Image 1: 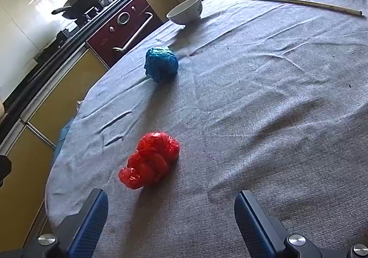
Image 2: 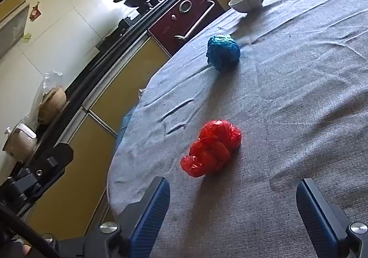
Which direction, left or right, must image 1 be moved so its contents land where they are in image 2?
right
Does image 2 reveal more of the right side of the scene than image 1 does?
no
